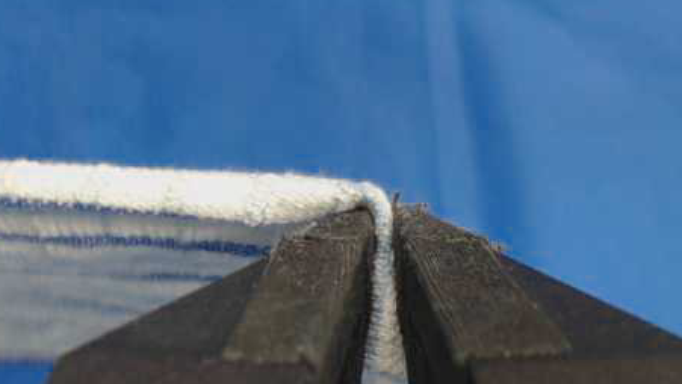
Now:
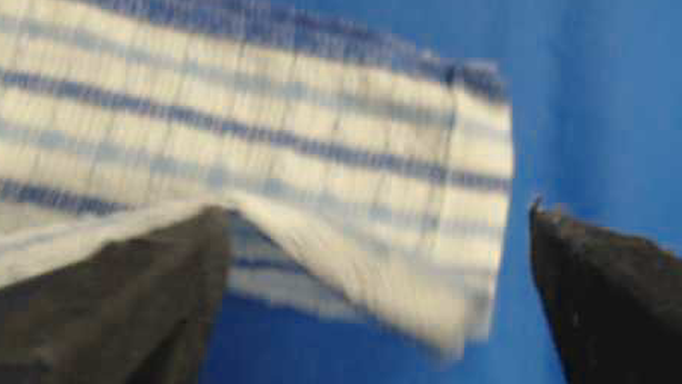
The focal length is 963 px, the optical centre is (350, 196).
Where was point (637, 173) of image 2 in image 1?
hidden
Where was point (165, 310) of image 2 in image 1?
on the gripper
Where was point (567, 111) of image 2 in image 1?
hidden
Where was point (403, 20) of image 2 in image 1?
hidden
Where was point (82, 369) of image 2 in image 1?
on the gripper
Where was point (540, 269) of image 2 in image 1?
on the gripper
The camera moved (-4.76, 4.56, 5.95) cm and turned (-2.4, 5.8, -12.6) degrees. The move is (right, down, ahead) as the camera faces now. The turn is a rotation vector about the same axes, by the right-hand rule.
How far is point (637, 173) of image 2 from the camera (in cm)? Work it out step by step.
Same point in image 1: hidden, so can't triangulate
Depth by eye: about 26.2 cm
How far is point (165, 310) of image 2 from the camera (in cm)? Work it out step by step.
Same point in image 1: it moves with the camera, so can't triangulate
Depth by eye: about 12.5 cm
